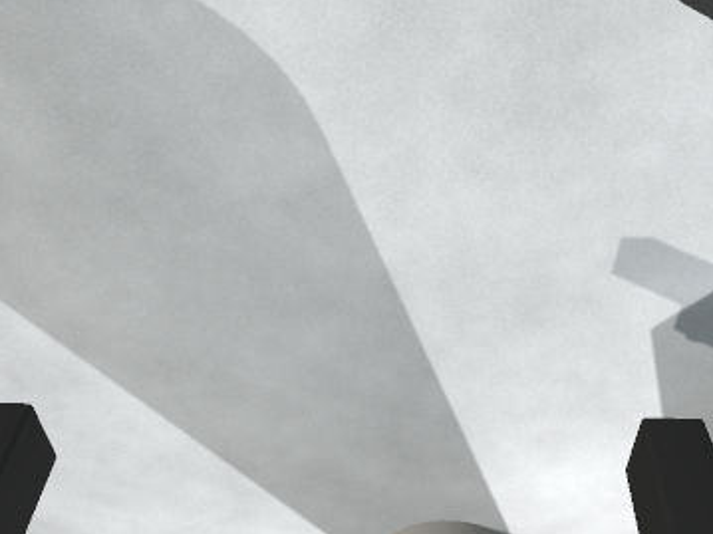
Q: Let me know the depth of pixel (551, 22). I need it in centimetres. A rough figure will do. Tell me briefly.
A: The distance between the lens and pixel (551, 22) is 17 cm.
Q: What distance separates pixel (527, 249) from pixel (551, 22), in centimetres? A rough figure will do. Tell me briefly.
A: In the real scene, pixel (527, 249) and pixel (551, 22) are separated by 6 cm, point to point.
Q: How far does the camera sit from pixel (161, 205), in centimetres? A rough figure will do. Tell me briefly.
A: The depth of pixel (161, 205) is 21 cm.
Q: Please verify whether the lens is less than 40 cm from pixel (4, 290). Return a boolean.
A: true
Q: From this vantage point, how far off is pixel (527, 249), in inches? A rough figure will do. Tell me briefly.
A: Pixel (527, 249) lies at roughly 8 in from the camera.
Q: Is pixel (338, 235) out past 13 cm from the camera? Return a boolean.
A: true
